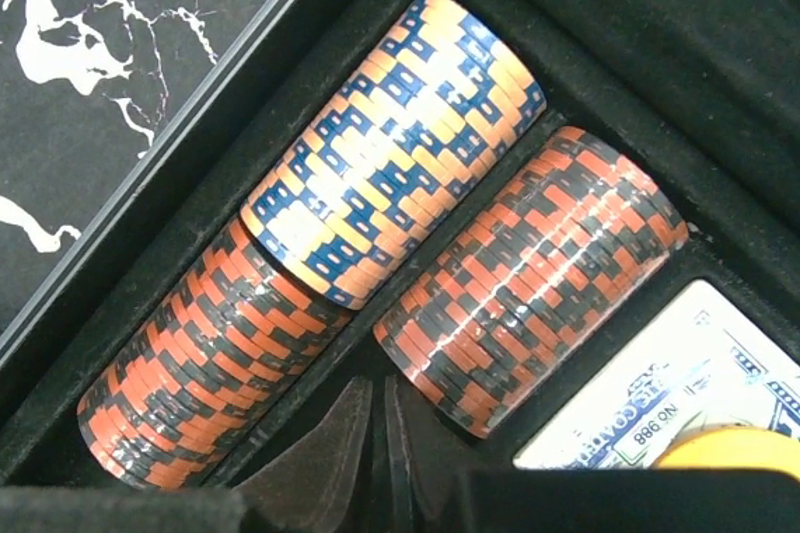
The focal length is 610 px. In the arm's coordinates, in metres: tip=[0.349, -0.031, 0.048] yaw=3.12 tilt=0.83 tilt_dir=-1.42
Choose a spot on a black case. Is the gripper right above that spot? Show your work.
Black case: at (799, 138)
Spot straight below the gripper: (378, 389)
Error right in the image ~ 0.082 m
Error up in the image ~ 0.052 m
Image right, in the arm's axes = (cos(yaw), sin(yaw)) = (cos(3.12), sin(3.12)) = (-1.000, 0.022)
Image up, in the arm's axes = (-sin(yaw), cos(yaw)) = (-0.022, -1.000)
Move = error right * image right + error up * image up = 0.082 * (-1.000, 0.022) + 0.052 * (-0.022, -1.000) = (-0.083, -0.050) m
Goal = tip + move = (0.349, -0.031) + (-0.083, -0.050) = (0.266, -0.081) m
Length of the move = sqrt((-0.083)**2 + (-0.050)**2) = 0.097 m
Lined up (within 0.02 m)? 0.097 >= 0.02, so no
